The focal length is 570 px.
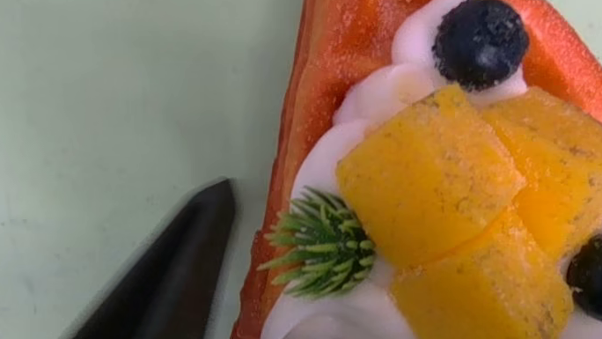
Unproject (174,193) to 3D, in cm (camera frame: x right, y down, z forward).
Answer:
(-2.7, 0.6, 13.2)

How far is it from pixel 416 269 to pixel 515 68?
0.031m

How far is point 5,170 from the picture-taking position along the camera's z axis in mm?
136

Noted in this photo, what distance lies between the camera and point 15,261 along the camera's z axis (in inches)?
5.41

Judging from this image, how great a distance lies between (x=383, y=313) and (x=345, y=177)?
21 mm

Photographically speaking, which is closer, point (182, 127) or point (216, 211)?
point (216, 211)

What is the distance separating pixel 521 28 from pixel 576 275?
0.036 meters

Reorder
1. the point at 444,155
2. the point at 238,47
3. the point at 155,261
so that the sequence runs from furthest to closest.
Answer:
1. the point at 238,47
2. the point at 155,261
3. the point at 444,155

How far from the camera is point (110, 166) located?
13.3cm

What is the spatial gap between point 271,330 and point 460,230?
0.037 meters

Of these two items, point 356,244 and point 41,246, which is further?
point 41,246

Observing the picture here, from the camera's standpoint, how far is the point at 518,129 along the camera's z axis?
0.072 metres

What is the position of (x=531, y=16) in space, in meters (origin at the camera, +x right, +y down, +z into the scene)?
(0.035, -0.023, 0.084)

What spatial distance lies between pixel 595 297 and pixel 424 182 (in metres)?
0.031

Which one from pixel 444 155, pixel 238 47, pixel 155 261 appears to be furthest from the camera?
pixel 238 47

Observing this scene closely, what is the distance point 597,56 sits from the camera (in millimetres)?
119

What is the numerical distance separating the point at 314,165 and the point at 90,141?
2.67 inches

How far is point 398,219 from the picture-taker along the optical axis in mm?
74

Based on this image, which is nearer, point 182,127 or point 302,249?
point 302,249

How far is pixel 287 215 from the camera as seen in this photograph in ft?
0.281

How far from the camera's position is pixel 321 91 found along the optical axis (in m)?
0.090

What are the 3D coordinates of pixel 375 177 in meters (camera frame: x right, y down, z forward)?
(0.010, 0.001, 0.074)

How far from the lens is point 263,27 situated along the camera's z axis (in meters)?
0.127
